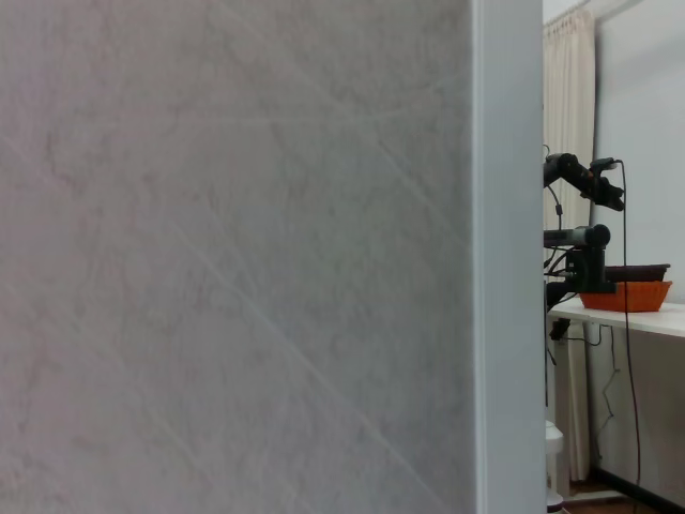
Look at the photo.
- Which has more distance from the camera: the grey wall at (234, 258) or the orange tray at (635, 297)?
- the orange tray
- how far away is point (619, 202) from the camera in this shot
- 178.3 cm
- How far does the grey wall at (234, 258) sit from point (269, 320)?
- 5.2 cm
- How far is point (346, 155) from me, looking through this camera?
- 48.6 cm
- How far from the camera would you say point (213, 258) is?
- 46.1 cm
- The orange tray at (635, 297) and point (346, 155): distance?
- 175.8 cm
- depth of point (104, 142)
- 44.5 cm
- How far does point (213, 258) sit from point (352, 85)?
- 16.5 cm
